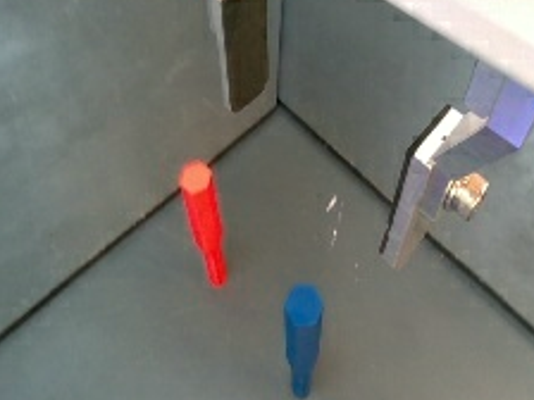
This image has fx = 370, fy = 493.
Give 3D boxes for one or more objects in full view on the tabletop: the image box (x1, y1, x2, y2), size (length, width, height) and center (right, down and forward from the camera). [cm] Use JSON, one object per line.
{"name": "blue plastic peg", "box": [284, 283, 324, 400], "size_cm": [2.1, 2.0, 10.0], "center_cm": [2.3, 8.4, 24.5]}
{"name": "red plastic peg", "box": [179, 162, 226, 286], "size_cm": [2.2, 2.0, 10.0], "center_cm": [-4.7, 2.8, 30.0]}

